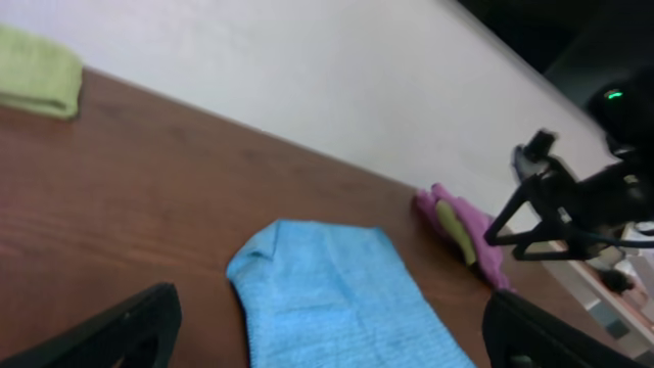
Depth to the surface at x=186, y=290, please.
293mm
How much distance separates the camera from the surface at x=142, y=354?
82mm
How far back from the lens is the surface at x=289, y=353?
300mm
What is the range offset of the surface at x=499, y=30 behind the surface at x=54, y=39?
212mm
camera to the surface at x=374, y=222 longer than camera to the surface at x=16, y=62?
yes
